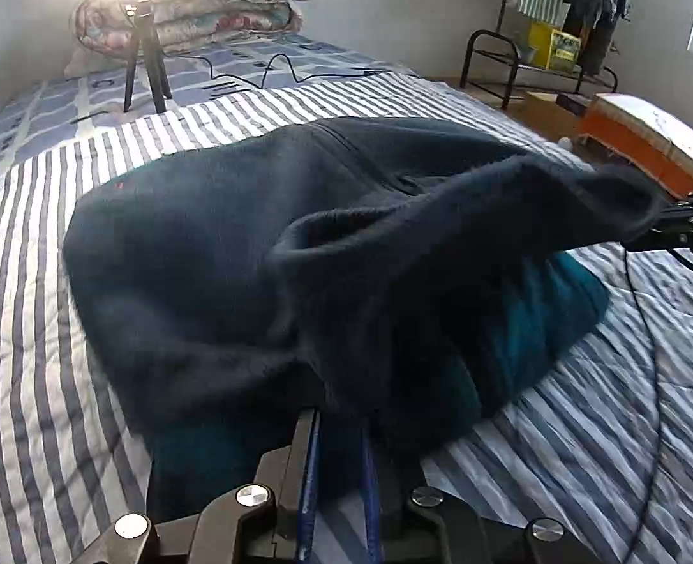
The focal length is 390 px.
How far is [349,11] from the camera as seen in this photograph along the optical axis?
5.144 ft

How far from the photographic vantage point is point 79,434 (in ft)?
0.551

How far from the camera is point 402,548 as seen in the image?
0.200 feet

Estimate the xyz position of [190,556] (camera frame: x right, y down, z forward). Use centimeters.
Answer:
(-2.7, 4.6, 5.2)

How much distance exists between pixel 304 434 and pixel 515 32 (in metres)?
2.505

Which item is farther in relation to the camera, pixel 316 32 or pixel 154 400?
pixel 316 32

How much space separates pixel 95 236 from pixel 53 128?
2.081 feet

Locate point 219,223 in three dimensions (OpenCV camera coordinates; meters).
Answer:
(-0.056, -0.027, 0.167)

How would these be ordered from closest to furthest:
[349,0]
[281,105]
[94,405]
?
[94,405], [281,105], [349,0]

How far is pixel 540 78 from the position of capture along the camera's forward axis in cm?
206.1

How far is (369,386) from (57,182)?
18.21 inches

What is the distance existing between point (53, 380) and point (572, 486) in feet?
1.054

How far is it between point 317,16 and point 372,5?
12.21 inches

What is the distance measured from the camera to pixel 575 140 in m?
1.615

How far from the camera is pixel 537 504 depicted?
6.68 inches

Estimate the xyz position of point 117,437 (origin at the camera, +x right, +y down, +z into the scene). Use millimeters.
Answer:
(-122, 80, 171)

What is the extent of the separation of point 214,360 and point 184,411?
0.073 feet

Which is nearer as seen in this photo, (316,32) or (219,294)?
(219,294)

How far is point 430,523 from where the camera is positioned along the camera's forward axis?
0.214ft

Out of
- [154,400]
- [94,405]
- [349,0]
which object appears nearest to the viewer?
[154,400]

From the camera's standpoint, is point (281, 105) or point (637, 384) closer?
point (637, 384)

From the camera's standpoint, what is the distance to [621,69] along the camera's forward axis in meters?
2.202

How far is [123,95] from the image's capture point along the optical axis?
25.31 inches
